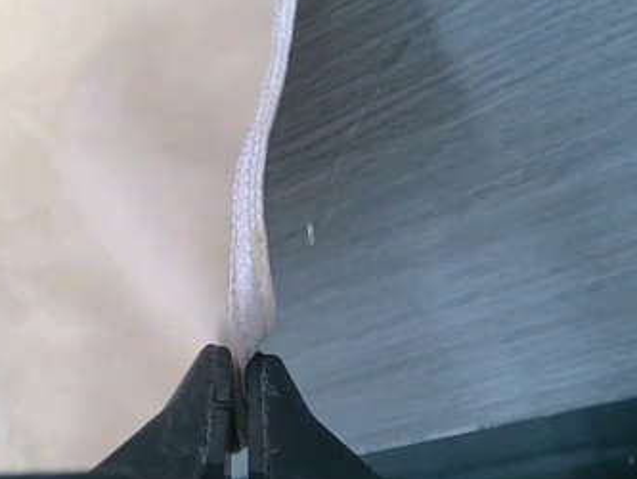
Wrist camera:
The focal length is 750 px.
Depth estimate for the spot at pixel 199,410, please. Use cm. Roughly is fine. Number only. 10
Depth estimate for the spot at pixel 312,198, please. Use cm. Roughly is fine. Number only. 30
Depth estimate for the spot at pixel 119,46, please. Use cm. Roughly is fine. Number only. 32
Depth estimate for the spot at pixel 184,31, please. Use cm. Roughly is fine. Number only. 31
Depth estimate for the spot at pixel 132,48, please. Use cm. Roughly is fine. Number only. 32
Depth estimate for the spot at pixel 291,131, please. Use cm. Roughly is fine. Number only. 30
